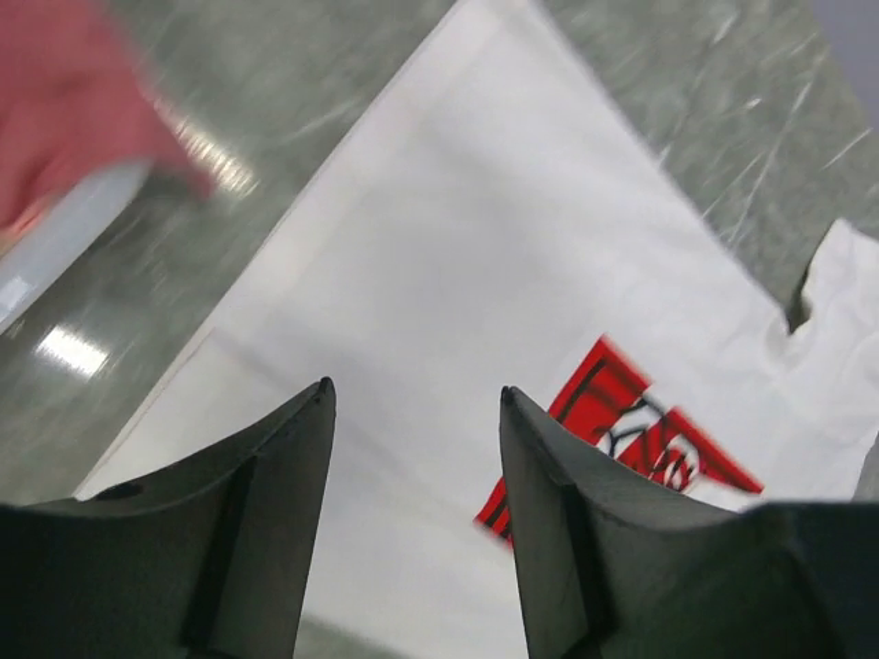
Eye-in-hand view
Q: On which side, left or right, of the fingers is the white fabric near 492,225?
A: Right, no doubt.
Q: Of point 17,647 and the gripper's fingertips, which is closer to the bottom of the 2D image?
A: Point 17,647 is nearer the bottom of the 2D image than the gripper's fingertips.
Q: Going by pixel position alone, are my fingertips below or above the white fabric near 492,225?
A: The fingertips appear below the white fabric near 492,225 in the picture.
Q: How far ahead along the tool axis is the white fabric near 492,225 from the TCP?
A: Approx. 18.7cm.
